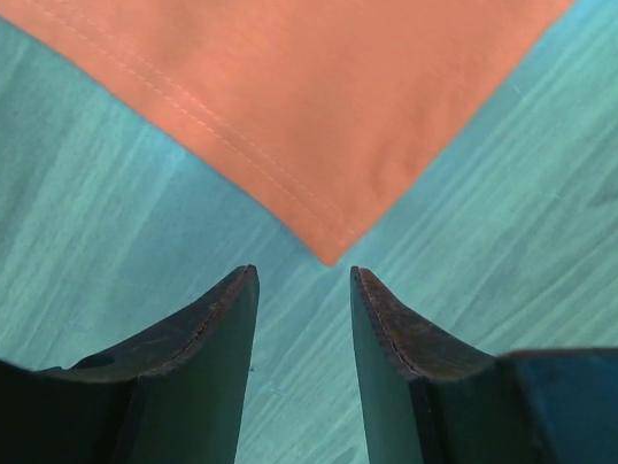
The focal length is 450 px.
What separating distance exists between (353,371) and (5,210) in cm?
17.4

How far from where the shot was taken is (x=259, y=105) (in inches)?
6.68

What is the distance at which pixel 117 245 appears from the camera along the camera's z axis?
197mm

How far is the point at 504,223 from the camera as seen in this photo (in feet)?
0.624

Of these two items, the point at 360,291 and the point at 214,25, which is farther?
the point at 214,25

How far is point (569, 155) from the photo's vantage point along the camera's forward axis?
0.581 ft

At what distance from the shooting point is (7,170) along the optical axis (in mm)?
184

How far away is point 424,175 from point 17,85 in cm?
16.0

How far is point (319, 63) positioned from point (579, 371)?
15.1 cm

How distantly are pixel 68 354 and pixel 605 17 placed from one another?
27.1 centimetres

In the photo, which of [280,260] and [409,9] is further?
[280,260]

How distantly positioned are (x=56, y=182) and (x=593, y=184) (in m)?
0.221

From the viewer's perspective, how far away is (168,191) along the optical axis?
0.612ft

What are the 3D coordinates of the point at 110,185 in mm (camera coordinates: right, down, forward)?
(-81, -19, 186)

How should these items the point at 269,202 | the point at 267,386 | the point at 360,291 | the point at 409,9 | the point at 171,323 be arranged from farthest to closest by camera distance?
1. the point at 267,386
2. the point at 269,202
3. the point at 409,9
4. the point at 360,291
5. the point at 171,323

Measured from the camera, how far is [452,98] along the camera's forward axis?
16.8cm

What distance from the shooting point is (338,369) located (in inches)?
8.86

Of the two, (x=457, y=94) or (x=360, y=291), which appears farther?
(x=457, y=94)

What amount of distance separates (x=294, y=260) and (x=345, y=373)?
6.9 cm

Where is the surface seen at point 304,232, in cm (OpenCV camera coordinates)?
(-0.2, 0.0, 19.3)

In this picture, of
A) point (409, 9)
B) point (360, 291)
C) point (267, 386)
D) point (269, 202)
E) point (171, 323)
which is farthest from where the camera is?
point (267, 386)

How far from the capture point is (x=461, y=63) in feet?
0.534

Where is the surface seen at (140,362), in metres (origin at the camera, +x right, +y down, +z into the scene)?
(-0.027, 0.021, 0.073)
